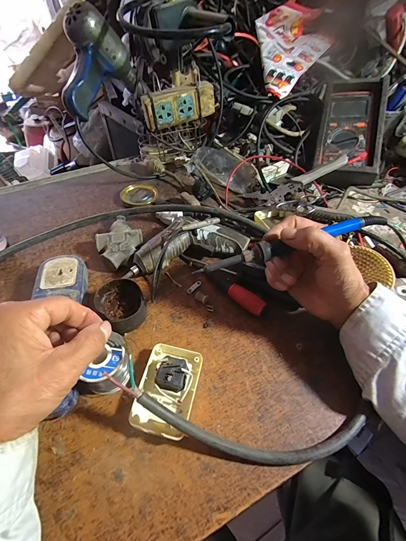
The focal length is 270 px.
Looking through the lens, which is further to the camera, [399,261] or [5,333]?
[399,261]

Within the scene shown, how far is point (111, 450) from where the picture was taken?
0.265 m

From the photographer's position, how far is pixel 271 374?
1.042ft

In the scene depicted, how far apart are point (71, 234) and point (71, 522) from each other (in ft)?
1.206

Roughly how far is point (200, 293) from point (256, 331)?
0.297 ft

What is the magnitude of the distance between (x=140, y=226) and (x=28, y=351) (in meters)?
0.314

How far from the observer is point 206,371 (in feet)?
1.038

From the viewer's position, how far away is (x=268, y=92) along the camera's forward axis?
538 mm

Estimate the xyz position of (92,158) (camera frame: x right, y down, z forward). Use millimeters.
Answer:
(-678, -691, 1653)

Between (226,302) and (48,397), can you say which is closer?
(48,397)

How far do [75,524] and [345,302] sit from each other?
1.056ft

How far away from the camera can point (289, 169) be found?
536mm

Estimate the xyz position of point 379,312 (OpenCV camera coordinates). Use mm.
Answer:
(179, 42, 272)

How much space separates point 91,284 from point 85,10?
0.377m

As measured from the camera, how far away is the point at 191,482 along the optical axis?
253 mm

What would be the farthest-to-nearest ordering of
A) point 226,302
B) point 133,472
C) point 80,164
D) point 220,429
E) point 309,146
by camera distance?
point 80,164
point 309,146
point 226,302
point 220,429
point 133,472

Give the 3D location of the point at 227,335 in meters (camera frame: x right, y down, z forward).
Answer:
(0.031, 0.084, 0.346)

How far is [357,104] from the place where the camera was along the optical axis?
20.50 inches

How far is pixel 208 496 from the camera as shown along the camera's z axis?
0.247 meters

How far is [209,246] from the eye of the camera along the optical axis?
0.407m

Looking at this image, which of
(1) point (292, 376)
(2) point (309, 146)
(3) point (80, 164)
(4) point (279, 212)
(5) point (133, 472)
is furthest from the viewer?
(3) point (80, 164)

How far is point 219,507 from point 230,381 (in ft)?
0.364

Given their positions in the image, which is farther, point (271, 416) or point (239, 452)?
point (271, 416)
